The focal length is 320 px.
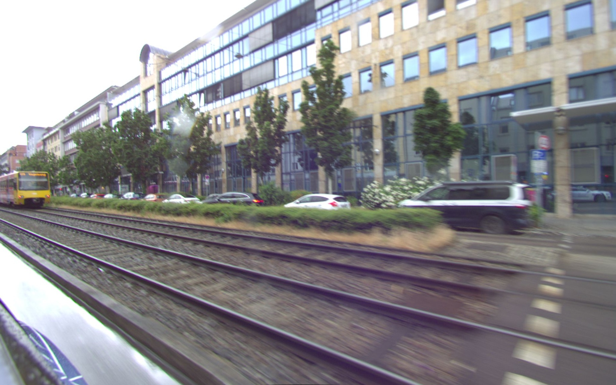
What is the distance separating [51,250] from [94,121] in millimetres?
62045

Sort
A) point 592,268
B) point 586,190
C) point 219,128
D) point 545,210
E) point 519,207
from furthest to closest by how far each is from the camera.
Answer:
point 219,128 > point 586,190 > point 545,210 > point 519,207 > point 592,268

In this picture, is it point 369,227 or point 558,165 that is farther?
point 558,165

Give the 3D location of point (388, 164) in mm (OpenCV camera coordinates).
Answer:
(5766, -1741, 21564)

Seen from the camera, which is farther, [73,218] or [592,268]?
[73,218]

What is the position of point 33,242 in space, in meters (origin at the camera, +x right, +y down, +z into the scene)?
(-9.61, 1.75, 11.43)

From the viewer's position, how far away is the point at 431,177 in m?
19.6

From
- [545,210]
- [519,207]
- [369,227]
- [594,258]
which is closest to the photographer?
[594,258]

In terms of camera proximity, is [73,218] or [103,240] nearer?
[103,240]

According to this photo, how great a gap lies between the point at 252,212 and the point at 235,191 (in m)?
20.3

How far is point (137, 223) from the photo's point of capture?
1664 cm

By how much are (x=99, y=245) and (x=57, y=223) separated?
1057 cm

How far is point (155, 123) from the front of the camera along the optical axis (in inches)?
1756

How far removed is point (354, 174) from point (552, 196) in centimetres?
1159

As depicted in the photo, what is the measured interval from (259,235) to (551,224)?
12766 mm

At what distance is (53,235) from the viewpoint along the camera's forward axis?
1318 cm

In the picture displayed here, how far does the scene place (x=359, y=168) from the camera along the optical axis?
2304 cm

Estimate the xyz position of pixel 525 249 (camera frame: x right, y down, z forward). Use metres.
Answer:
(5.35, 1.36, 7.71)

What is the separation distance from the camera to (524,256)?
7014 mm

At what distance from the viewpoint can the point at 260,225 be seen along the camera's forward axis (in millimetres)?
12558

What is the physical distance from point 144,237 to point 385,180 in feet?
50.0

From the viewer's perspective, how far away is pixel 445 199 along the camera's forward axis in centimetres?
1290

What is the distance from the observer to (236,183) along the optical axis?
107ft
